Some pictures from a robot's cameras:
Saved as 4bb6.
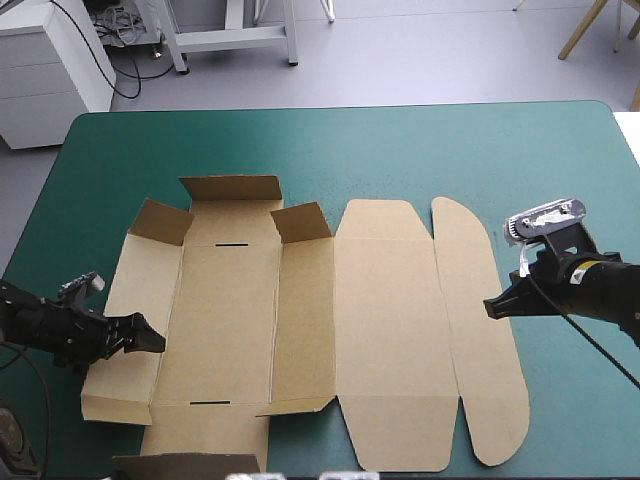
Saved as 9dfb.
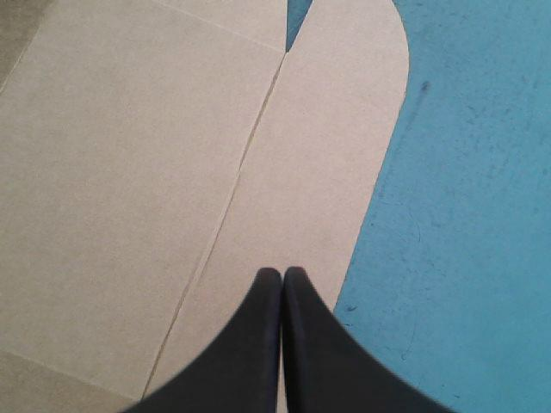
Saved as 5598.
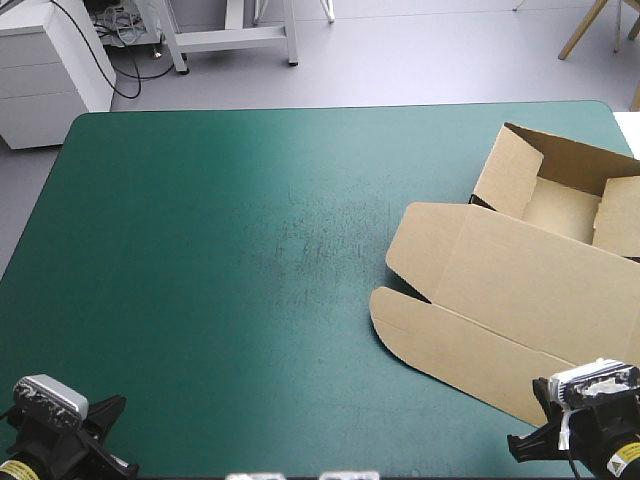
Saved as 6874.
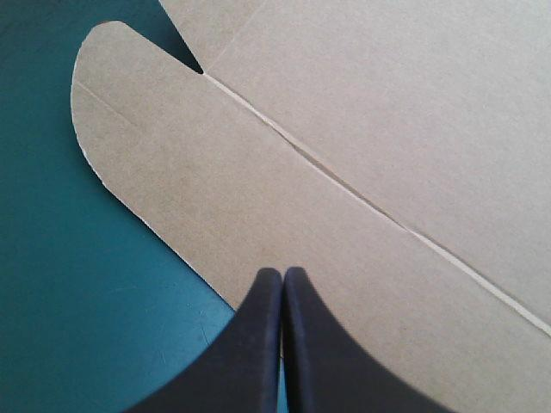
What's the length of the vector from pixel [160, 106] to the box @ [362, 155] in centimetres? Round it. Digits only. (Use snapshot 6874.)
15
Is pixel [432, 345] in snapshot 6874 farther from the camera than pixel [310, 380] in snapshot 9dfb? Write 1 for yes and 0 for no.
1
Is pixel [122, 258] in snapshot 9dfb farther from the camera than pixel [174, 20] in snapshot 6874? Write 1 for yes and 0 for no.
0
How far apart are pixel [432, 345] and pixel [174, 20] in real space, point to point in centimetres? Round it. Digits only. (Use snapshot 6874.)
31
